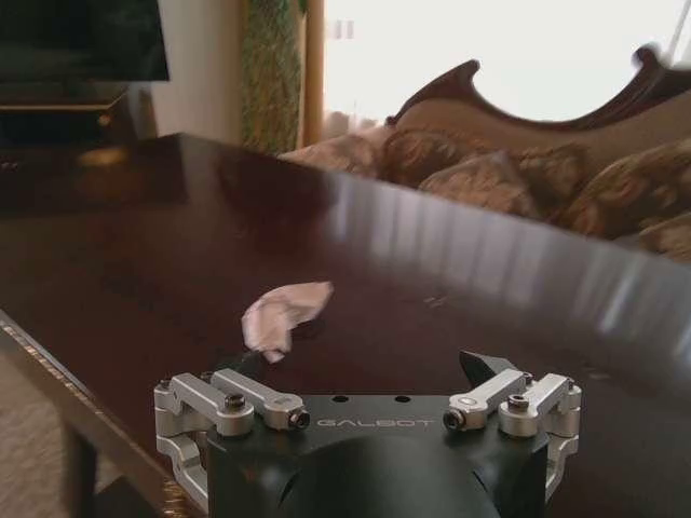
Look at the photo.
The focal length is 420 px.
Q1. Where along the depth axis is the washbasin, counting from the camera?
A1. Not visible.

Q2. Point to a crumpled white paper scrap.
A2. (x=283, y=314)

